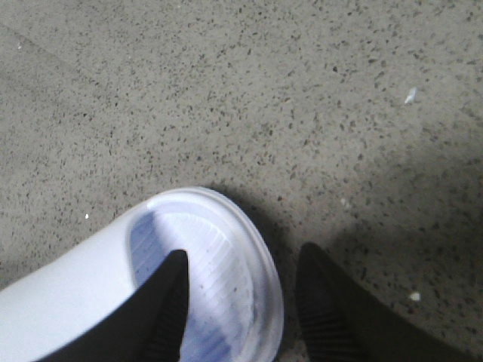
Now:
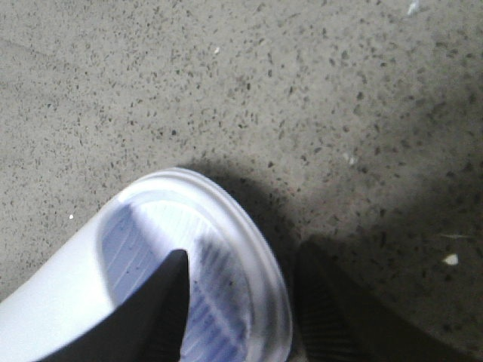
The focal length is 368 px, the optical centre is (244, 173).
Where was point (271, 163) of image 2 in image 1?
[280, 197]
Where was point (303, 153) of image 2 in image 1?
[308, 194]
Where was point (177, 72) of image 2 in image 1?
[211, 109]
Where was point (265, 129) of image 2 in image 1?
[279, 169]
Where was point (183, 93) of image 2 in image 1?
[213, 128]
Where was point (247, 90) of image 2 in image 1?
[269, 135]
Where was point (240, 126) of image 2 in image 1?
[258, 163]
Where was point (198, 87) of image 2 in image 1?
[227, 125]
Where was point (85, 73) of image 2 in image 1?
[126, 94]
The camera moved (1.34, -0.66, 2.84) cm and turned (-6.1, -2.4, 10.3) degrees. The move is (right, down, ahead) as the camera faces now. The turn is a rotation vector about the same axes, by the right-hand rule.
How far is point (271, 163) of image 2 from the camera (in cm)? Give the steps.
Match in image 1: (280, 197)
Lens distortion: small
Without the rotation = (280, 197) rotated by (6.1, 2.4, -10.3) degrees = (296, 150)
Parallax in x = 296 - 271 = 25 px
Pixels from centre = 296 - 244 = 52 px
Depth = (focal length × move right - pixels from centre × move ahead) / parallax = (368 × 1.34 - 52 × 2.84) / 25 = (493.12 - 147.68) / 25 = 345.44 / 25 = 13.8 cm
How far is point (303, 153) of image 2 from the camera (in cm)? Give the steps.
Match in image 1: (308, 194)
Lens distortion: small
Without the rotation = (308, 194) rotated by (6.1, 2.4, -10.3) degrees = (323, 142)
Parallax in x = 323 - 303 = 20 px
Pixels from centre = 323 - 244 = 79 px
Depth = (focal length × move right - pixels from centre × move ahead) / parallax = (368 × 1.34 - 79 × 2.84) / 20 = (493.12 - 224.36) / 20 = 268.76 / 20 = 13.4 cm
